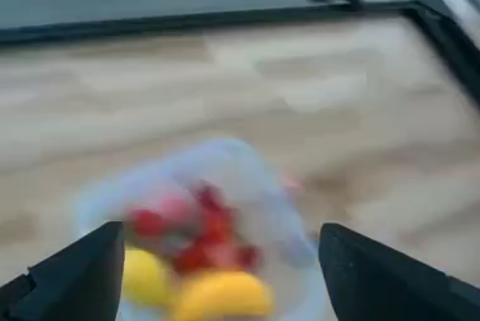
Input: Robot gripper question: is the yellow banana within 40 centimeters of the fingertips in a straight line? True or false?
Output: True
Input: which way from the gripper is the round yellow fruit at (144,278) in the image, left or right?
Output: Left
